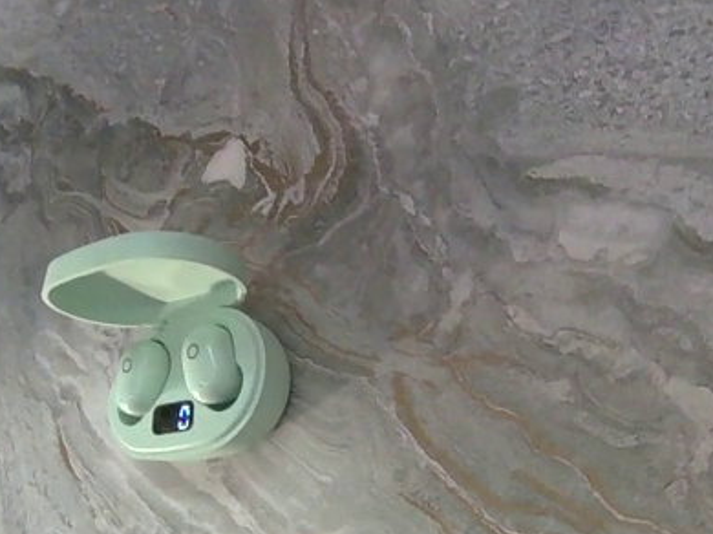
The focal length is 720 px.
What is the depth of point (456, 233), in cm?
18.5
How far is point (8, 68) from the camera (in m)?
0.363
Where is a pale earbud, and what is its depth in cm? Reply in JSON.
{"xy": [205, 355], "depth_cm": 18.6}
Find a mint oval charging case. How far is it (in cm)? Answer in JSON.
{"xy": [165, 282], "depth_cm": 20.5}
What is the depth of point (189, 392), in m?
0.194
